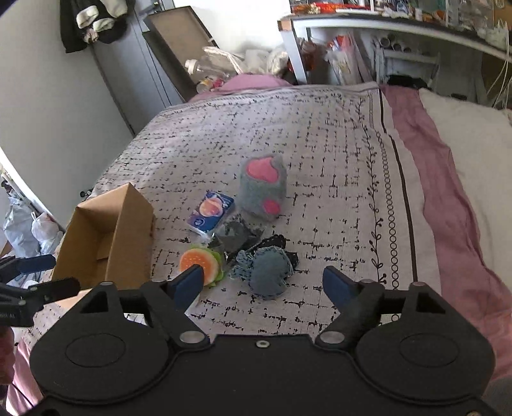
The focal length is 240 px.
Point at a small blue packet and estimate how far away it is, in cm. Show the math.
Position in the image: (207, 215)
Edge pixels: (195, 232), (223, 194)
Size in the image = √((223 − 195)² + (232 − 194)²) = 47 px
Actual size ≈ 7.5 cm
Distance from the camera = focal length × actual size / size in the image = 240 × 7.5 / 47 = 38.3 cm
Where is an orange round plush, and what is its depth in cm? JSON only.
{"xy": [194, 256], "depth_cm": 29.2}
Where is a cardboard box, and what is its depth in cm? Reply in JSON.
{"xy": [102, 220], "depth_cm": 40.1}
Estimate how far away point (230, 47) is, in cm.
102.8
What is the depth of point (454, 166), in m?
0.315
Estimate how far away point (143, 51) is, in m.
1.085
